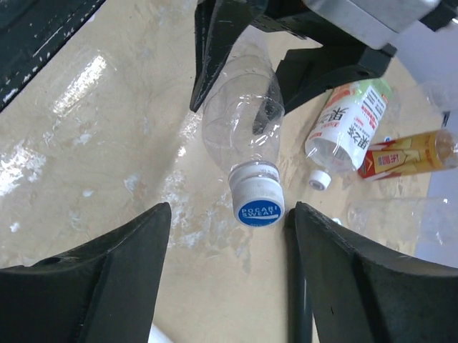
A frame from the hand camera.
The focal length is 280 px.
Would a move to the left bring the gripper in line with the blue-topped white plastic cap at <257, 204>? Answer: nope
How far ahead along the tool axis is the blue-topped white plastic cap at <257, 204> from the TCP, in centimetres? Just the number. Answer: 0.6
